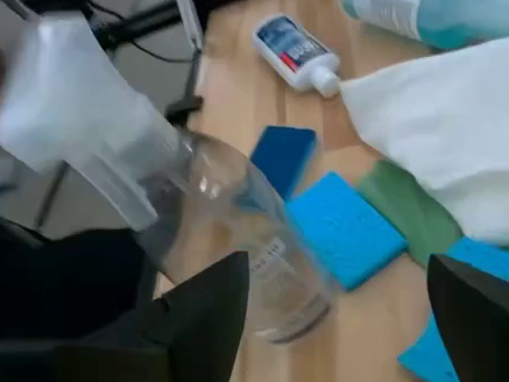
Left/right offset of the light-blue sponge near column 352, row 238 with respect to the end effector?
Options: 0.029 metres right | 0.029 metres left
0.029 metres right
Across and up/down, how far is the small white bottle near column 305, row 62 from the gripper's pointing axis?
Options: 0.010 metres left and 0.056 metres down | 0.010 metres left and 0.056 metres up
0.010 metres left and 0.056 metres up
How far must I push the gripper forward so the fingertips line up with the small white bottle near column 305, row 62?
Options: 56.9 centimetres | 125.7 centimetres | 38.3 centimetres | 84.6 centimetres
38.3 centimetres
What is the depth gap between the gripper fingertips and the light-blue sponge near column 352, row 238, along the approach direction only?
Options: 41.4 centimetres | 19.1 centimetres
19.1 centimetres
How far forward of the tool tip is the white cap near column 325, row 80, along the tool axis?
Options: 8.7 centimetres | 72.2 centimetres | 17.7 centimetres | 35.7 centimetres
35.7 centimetres
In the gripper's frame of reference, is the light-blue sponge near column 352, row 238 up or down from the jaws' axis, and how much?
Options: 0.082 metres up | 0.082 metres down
0.082 metres down
